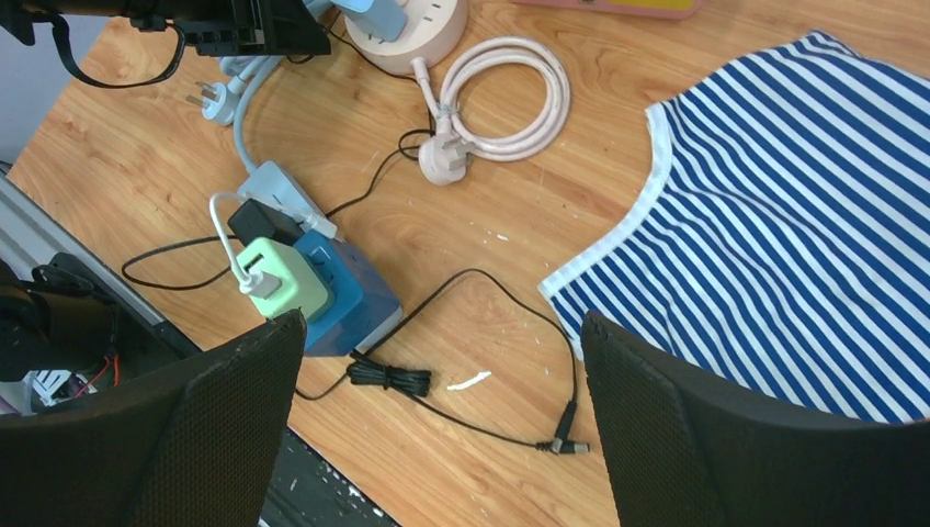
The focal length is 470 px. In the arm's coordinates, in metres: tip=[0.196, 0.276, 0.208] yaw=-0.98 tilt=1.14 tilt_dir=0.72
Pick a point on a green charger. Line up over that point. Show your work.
Green charger: pixel (305, 295)
Going straight down, the gripper lands at: (527, 355)
Error right in the picture ≈ -0.099 m
Error up in the picture ≈ 0.024 m
Picture right, in the arm's axes = (cos(yaw), sin(yaw)) = (cos(-0.98), sin(-0.98)) = (0.557, -0.830)
Picture up, in the arm's axes = (-sin(yaw), cos(yaw)) = (0.830, 0.557)
Move = error right · picture right + error up · picture up = -0.099 · (0.557, -0.830) + 0.024 · (0.830, 0.557) = (-0.035, 0.096) m
Target = tip + move = (0.196, 0.276) + (-0.035, 0.096) = (0.161, 0.372) m
Distance to move = √((-0.035)² + 0.096²) = 0.102 m
Lined up to begin with (within 0.02 m)? 0.102 ≥ 0.02, so no
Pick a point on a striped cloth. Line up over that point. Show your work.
Striped cloth: pixel (757, 268)
Going straight down, the gripper lands at: (527, 355)
Error right in the picture ≈ 0.147 m
Error up in the picture ≈ 0.050 m
Picture right, in the arm's axes = (cos(yaw), sin(yaw)) = (cos(-0.98), sin(-0.98)) = (0.557, -0.830)
Picture up, in the arm's axes = (-sin(yaw), cos(yaw)) = (0.830, 0.557)
Move = error right · picture right + error up · picture up = 0.147 · (0.557, -0.830) + 0.050 · (0.830, 0.557) = (0.123, -0.094) m
Target = tip + move = (0.196, 0.276) + (0.123, -0.094) = (0.319, 0.182) m
Distance to move = √(0.123² + (-0.094)²) = 0.155 m
Lined up to begin with (within 0.02 m)? 0.155 ≥ 0.02, so no
